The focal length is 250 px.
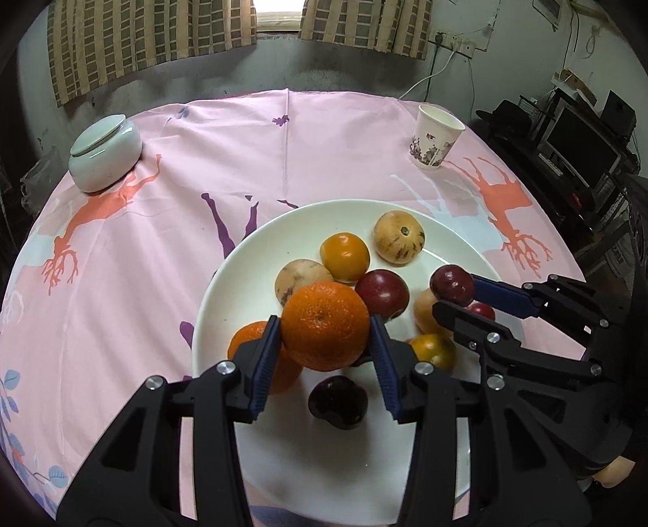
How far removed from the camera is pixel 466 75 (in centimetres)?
78.2

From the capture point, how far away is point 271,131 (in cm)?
34.5

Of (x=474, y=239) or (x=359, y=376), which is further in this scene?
(x=474, y=239)

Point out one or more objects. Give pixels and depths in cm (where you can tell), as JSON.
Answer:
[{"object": "pale lidded ceramic jar", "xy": [104, 157]}, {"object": "round white ceramic plate", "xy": [227, 284], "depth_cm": 16.5}, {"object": "pink printed tablecloth", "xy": [162, 227], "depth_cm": 22.6}, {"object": "round orange mandarin", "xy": [325, 326], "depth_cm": 10.6}]

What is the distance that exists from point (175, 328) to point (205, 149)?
0.856 feet

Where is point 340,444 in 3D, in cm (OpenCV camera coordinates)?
(1.1, 12.4, 13.2)

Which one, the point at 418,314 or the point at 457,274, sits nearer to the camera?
the point at 457,274

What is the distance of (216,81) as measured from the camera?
720 mm

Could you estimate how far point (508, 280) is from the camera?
22.2cm

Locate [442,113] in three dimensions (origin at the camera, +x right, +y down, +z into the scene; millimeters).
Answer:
(179, -216, 298)

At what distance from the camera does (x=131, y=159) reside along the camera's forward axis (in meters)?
0.276

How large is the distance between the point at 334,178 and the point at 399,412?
272mm

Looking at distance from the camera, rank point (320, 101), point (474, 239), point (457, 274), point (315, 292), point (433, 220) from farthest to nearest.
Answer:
1. point (320, 101)
2. point (474, 239)
3. point (433, 220)
4. point (457, 274)
5. point (315, 292)

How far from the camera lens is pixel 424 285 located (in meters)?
0.210

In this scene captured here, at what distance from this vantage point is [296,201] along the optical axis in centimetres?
26.4

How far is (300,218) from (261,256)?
4.7 cm

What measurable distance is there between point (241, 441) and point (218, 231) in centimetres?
18.5

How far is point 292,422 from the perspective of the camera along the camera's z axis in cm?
13.8
